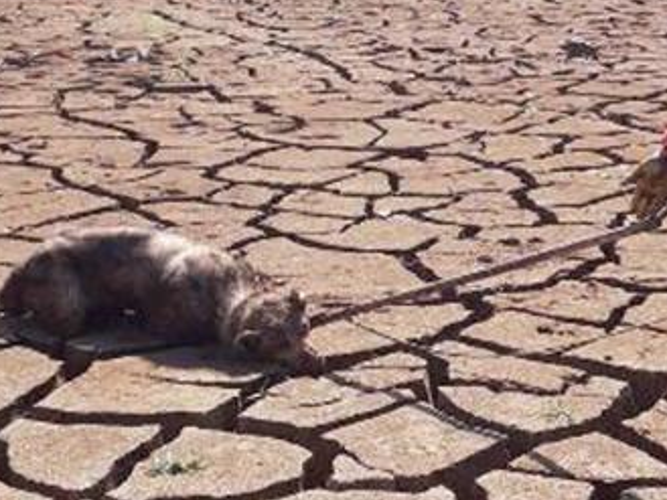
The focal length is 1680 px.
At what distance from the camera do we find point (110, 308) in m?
4.35

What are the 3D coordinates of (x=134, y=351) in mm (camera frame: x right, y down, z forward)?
(-489, 249, 4190)

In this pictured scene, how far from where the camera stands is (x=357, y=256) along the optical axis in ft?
16.2

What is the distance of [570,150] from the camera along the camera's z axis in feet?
20.4

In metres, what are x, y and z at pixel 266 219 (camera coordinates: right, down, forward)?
(-0.21, -0.10, 5.35)

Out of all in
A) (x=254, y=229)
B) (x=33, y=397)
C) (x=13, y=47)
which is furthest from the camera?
(x=13, y=47)

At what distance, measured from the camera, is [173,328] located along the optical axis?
4.19m

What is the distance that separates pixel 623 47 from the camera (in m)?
8.30

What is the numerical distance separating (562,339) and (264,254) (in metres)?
1.14

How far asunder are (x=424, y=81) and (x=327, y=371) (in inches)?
150

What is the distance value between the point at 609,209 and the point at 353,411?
1901mm

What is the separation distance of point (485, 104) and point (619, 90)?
62 centimetres

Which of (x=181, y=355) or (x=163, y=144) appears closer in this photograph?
(x=181, y=355)

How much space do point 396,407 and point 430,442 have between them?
0.21m

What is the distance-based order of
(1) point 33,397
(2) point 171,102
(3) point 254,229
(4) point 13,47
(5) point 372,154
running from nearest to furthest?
(1) point 33,397
(3) point 254,229
(5) point 372,154
(2) point 171,102
(4) point 13,47

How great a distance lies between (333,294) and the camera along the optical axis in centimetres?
459

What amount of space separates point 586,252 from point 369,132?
1854 millimetres

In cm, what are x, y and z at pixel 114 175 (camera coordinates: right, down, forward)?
(-78, -27, 601)

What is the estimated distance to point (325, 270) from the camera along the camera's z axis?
15.8 feet

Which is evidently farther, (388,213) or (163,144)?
(163,144)

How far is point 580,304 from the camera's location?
4.44 metres

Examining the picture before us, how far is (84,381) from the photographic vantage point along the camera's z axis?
398 centimetres

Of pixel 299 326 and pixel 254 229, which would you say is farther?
pixel 254 229
